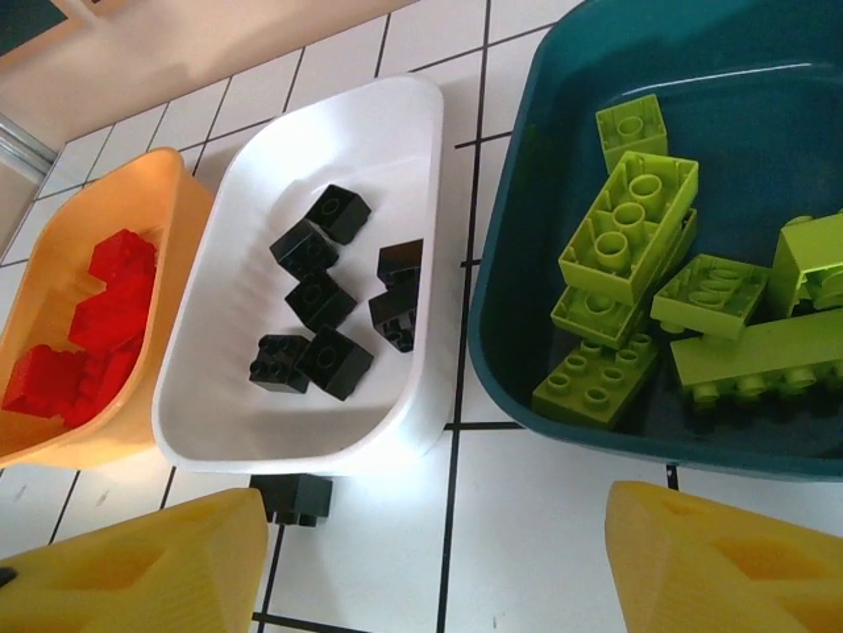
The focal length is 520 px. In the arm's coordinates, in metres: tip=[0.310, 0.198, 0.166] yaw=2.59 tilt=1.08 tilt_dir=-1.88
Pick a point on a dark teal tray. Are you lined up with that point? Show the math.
Dark teal tray: pixel (744, 73)
Spot straight below the gripper: (592, 588)
Offset right in the image: about 0.130 m
Offset up in the image: about 0.242 m
Image right, in the arm's axes = (cos(yaw), sin(yaw)) = (cos(2.59), sin(2.59)) = (-0.852, 0.524)
Image up, in the arm's axes = (-sin(yaw), cos(yaw)) = (-0.524, -0.852)
Move = offset right * image right + offset up * image up = 0.130 * (-0.852, 0.524) + 0.242 * (-0.524, -0.852) = (-0.238, -0.138) m
Target = tip + move = (0.310, 0.198) + (-0.238, -0.138) = (0.072, 0.060) m
Distance to move = sqrt((-0.238)^2 + (-0.138)^2) = 0.275 m
Lined up (within 0.02 m)? 0.275 >= 0.02, so no
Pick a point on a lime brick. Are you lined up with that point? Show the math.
Lime brick: pixel (715, 293)
Spot straight below the gripper: (592, 588)
Offset right in the image: about 0.074 m
Offset up in the image: about 0.099 m
Image right, in the arm's axes = (cos(yaw), sin(yaw)) = (cos(2.59), sin(2.59)) = (-0.852, 0.524)
Image up, in the arm's axes = (-sin(yaw), cos(yaw)) = (-0.524, -0.852)
Move = offset right * image right + offset up * image up = 0.074 * (-0.852, 0.524) + 0.099 * (-0.524, -0.852) = (-0.115, -0.046) m
Target = tip + move = (0.310, 0.198) + (-0.115, -0.046) = (0.195, 0.152) m
Distance to move = sqrt((-0.115)^2 + (-0.046)^2) = 0.124 m
Lined up (within 0.02 m)? 0.124 >= 0.02, so no
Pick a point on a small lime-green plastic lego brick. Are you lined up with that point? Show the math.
Small lime-green plastic lego brick: pixel (613, 256)
Spot straight below the gripper: (592, 588)
Offset right in the image: about 0.040 m
Offset up in the image: about 0.113 m
Image right, in the arm's axes = (cos(yaw), sin(yaw)) = (cos(2.59), sin(2.59)) = (-0.852, 0.524)
Image up, in the arm's axes = (-sin(yaw), cos(yaw)) = (-0.524, -0.852)
Move = offset right * image right + offset up * image up = 0.040 * (-0.852, 0.524) + 0.113 * (-0.524, -0.852) = (-0.093, -0.075) m
Target = tip + move = (0.310, 0.198) + (-0.093, -0.075) = (0.217, 0.123) m
Distance to move = sqrt((-0.093)^2 + (-0.075)^2) = 0.119 m
Lined up (within 0.02 m)? 0.119 >= 0.02, so no
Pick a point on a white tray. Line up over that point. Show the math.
White tray: pixel (370, 141)
Spot straight below the gripper: (592, 588)
Offset right in the image: about -0.093 m
Offset up in the image: about 0.282 m
Image right, in the arm's axes = (cos(yaw), sin(yaw)) = (cos(2.59), sin(2.59)) = (-0.852, 0.524)
Image up, in the arm's axes = (-sin(yaw), cos(yaw)) = (-0.524, -0.852)
Move = offset right * image right + offset up * image up = -0.093 * (-0.852, 0.524) + 0.282 * (-0.524, -0.852) = (-0.069, -0.289) m
Target = tip + move = (0.310, 0.198) + (-0.069, -0.289) = (0.241, -0.091) m
Distance to move = sqrt((-0.069)^2 + (-0.289)^2) = 0.297 m
Lined up already (within 0.02 m)? 0.297 >= 0.02, so no
